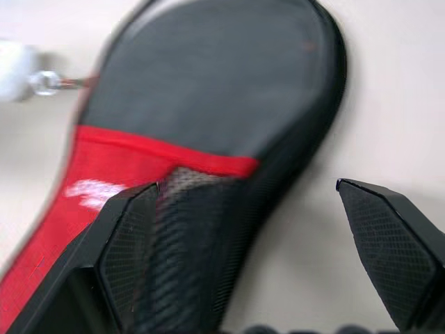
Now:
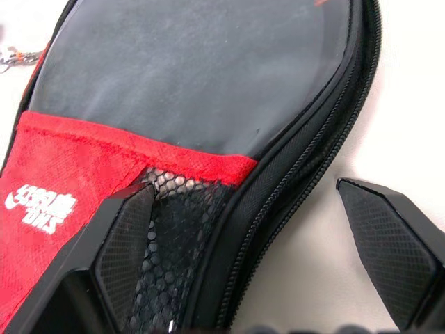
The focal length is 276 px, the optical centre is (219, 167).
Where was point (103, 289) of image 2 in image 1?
on the gripper
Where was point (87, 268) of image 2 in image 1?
on the gripper
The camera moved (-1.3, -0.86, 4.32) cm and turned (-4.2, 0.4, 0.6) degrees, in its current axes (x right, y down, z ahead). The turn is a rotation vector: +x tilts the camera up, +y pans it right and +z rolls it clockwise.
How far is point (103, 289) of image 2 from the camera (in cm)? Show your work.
Same point in image 1: it moves with the camera, so can't triangulate
Depth: about 6.1 cm
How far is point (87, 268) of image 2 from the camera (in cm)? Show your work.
Same point in image 1: it moves with the camera, so can't triangulate
Depth: about 5.7 cm
